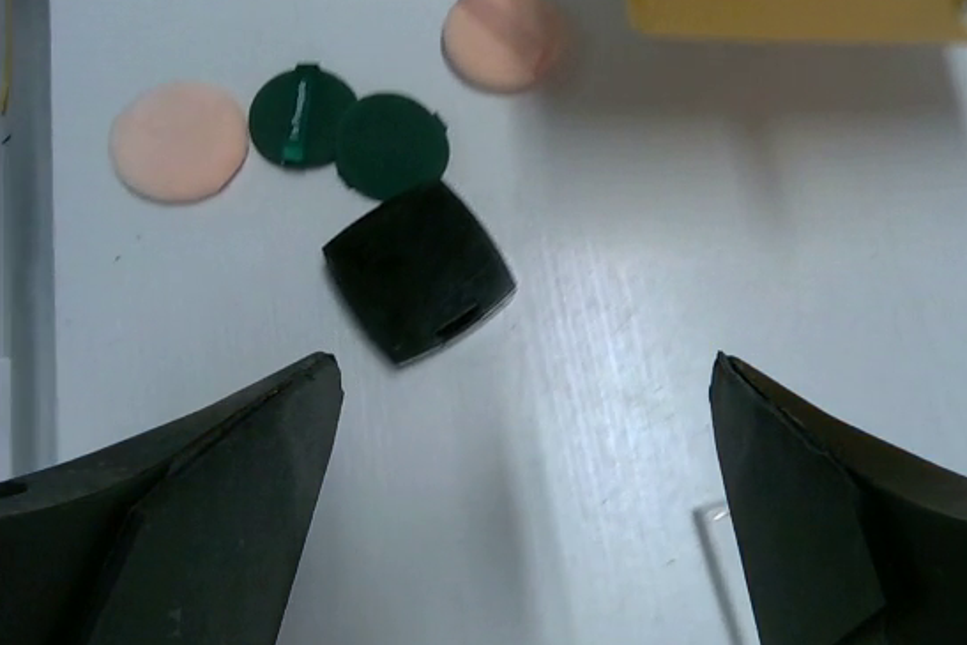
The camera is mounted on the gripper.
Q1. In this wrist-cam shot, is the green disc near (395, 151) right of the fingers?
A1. No

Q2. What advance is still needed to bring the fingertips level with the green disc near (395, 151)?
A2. It's 17.4 cm.

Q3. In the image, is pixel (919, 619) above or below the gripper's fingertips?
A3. In the image, pixel (919, 619) is below the gripper's fingertips.

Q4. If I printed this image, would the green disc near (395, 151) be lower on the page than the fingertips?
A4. No.

